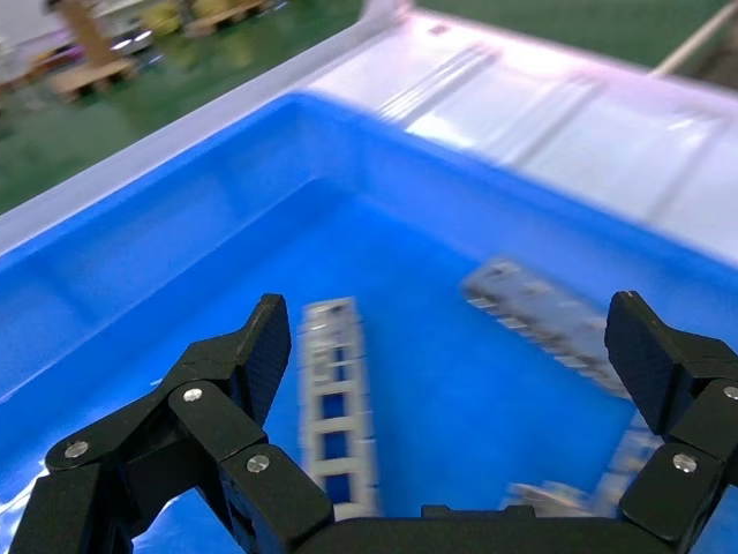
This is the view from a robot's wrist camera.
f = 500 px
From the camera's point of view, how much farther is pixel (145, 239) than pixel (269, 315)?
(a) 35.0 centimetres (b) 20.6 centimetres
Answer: b
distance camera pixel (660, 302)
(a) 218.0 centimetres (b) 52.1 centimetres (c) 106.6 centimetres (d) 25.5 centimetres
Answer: d
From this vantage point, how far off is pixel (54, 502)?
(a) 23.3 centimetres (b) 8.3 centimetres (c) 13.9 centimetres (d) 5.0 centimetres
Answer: b
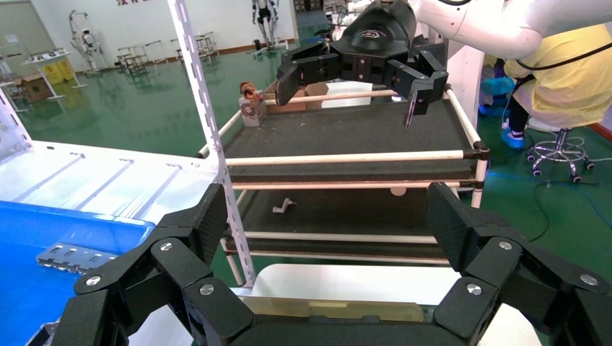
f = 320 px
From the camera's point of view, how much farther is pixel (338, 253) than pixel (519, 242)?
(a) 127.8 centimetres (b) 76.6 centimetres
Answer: a
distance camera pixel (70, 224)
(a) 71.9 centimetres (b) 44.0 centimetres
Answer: b
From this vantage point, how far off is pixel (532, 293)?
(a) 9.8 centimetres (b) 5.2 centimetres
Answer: a
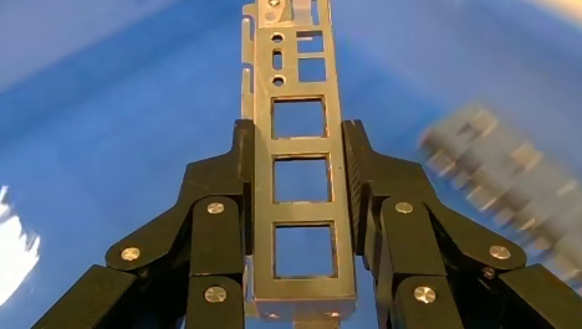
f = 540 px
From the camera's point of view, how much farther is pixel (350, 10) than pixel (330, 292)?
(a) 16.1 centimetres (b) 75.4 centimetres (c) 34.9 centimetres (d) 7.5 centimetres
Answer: a
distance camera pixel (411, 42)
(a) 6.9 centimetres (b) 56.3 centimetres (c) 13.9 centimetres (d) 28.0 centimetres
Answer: d
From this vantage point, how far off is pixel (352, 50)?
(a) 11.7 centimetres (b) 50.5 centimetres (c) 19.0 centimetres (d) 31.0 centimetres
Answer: d
